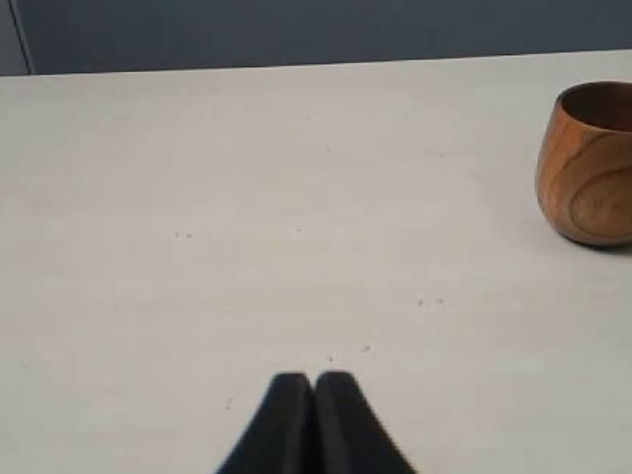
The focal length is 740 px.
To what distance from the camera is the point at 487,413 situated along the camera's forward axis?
1.090 feet

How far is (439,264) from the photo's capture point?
0.421 meters

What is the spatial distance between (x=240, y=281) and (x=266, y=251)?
1.19 inches

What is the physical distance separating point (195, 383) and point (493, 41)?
0.662 meters

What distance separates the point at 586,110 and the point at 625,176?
6.6 cm

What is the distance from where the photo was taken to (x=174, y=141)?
55.7 cm

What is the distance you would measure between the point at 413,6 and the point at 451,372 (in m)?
0.605

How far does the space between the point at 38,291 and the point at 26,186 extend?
0.123m

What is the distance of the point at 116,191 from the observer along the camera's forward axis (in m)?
0.500

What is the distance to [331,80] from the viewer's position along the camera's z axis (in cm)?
64.2

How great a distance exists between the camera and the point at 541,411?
13.08 inches

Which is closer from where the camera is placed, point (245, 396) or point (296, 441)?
point (296, 441)

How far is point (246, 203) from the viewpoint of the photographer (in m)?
0.482

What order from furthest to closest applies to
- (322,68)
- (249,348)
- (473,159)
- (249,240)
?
(322,68) > (473,159) > (249,240) > (249,348)

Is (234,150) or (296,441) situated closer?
(296,441)

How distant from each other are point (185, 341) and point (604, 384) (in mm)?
202

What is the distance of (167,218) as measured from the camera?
470 millimetres

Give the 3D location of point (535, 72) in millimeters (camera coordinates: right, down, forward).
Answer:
(188, -141, 640)

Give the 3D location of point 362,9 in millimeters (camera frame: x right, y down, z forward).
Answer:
(54, -264, 858)

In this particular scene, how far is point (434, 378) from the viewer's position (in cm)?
35.0

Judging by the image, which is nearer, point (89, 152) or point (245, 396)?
point (245, 396)

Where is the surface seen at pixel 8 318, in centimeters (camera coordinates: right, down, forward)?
(-16.4, 4.4, 39.4)

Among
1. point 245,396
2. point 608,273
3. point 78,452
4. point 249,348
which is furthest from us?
point 608,273
